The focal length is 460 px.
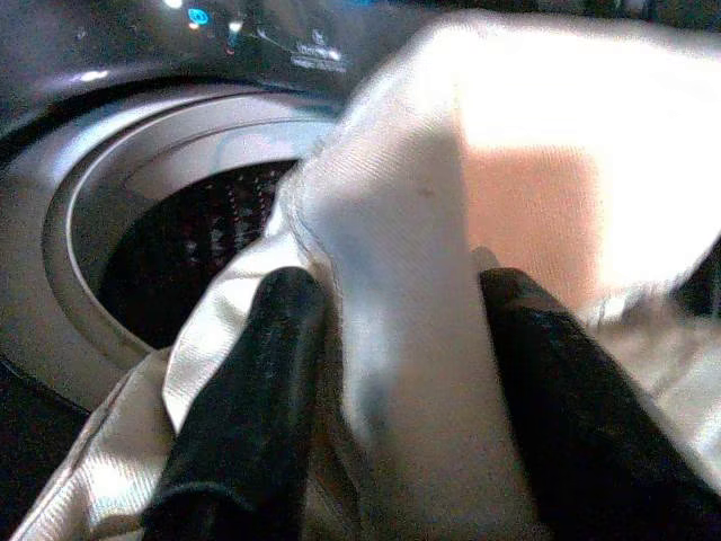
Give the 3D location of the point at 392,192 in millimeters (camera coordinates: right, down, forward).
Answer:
(6, -13, 81)

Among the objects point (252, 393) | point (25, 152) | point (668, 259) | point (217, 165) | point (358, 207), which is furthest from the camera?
point (217, 165)

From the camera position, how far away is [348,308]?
0.083 metres

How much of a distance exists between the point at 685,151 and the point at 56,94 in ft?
1.295

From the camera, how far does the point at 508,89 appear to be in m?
0.098

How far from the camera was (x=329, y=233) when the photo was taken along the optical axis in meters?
0.088

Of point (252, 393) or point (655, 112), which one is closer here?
point (252, 393)

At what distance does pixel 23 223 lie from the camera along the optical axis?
11.50 inches

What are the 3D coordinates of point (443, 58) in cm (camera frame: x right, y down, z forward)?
(1.7, -4.1, 9.1)

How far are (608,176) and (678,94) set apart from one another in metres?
0.022

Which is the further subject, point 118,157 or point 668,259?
point 118,157

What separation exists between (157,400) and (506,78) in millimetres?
107

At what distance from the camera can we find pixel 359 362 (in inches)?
3.03

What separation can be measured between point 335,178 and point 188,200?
421 mm

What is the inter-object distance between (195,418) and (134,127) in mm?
415

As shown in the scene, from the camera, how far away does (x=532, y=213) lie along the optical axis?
0.109 m

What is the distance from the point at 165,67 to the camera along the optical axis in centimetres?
40.0

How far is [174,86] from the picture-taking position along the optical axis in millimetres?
422

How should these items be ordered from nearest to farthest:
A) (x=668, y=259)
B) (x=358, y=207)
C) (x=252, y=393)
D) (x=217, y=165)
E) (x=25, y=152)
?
1. (x=252, y=393)
2. (x=358, y=207)
3. (x=668, y=259)
4. (x=25, y=152)
5. (x=217, y=165)

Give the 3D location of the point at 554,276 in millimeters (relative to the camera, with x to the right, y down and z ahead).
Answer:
(48, 3, 111)

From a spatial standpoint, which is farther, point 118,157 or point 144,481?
point 118,157

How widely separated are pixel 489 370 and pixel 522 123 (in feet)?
0.191

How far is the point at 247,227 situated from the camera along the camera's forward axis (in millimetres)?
477
